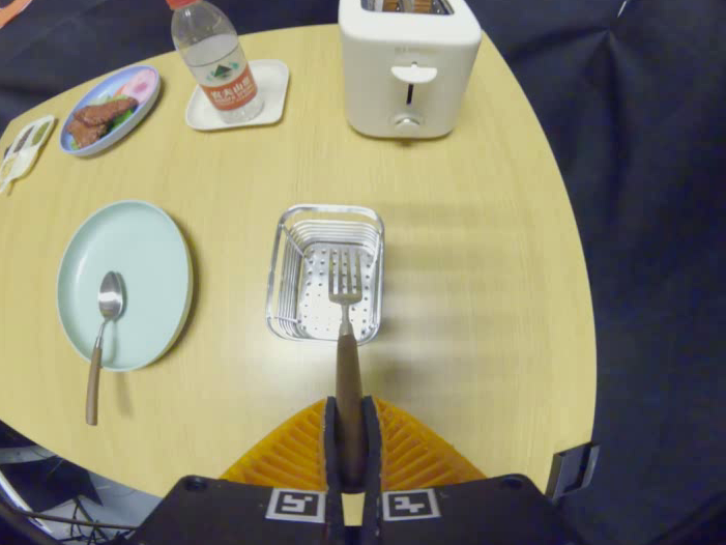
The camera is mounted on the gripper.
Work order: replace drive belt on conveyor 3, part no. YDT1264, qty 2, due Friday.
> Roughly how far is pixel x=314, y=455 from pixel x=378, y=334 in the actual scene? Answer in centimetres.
About 20.7 centimeters.
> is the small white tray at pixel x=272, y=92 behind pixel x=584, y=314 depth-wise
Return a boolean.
True
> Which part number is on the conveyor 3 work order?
The part number is YDT1264.
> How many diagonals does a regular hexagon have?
A regular hexagon has 9 diagonals.
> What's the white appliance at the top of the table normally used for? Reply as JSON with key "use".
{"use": "toasting bread"}
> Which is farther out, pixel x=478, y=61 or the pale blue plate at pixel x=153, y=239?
Pixel x=478, y=61.
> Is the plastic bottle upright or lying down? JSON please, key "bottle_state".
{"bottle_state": "upright"}
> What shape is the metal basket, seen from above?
It's a rectangle with rounded corners.
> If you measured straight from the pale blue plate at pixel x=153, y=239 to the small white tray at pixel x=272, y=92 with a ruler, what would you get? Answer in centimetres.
About 25.8 centimeters.
